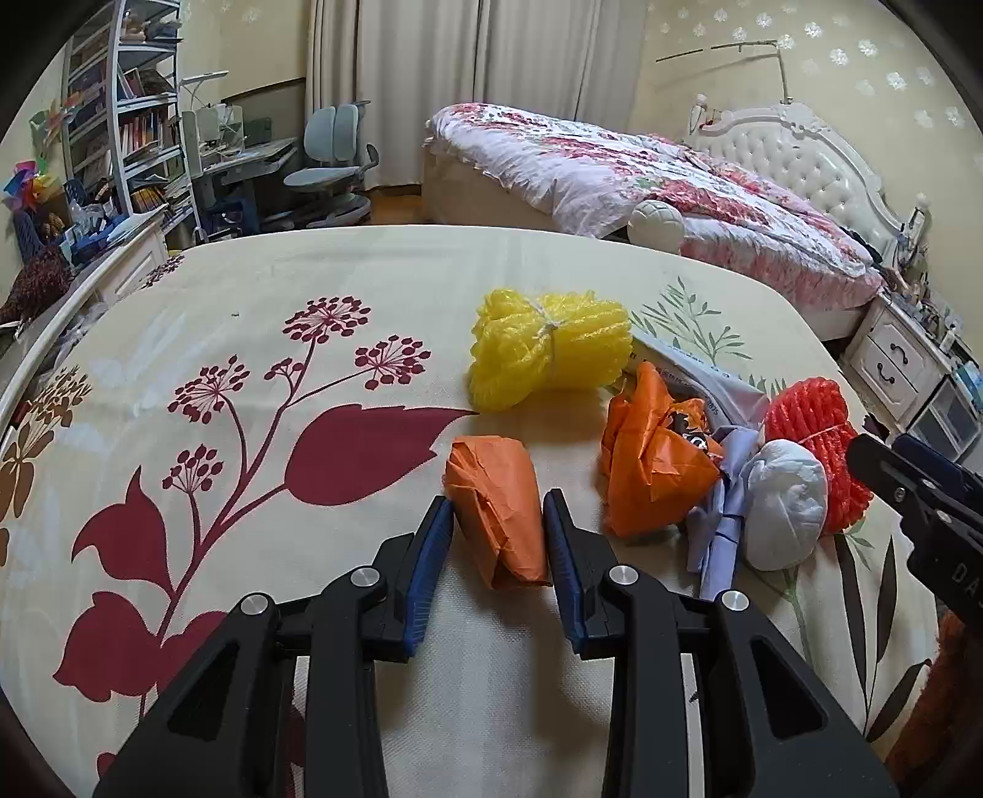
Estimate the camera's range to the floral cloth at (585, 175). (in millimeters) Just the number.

562

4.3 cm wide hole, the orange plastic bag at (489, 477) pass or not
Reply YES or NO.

YES.

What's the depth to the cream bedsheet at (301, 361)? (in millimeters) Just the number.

185

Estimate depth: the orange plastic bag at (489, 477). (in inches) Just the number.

4.5

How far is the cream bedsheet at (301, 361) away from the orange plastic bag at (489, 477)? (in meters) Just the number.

0.133

